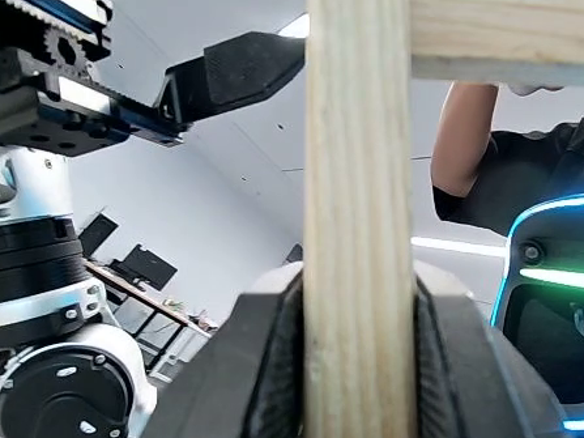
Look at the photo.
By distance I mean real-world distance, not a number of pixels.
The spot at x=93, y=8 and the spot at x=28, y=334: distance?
Approx. 17.6cm
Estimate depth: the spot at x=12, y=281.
Approx. 24.3cm
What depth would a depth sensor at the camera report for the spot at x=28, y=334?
Approx. 24.2cm
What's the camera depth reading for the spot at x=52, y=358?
Approx. 24.1cm
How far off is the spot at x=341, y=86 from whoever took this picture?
Approx. 8.2cm
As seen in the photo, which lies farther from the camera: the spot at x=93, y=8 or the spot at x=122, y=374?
The spot at x=122, y=374
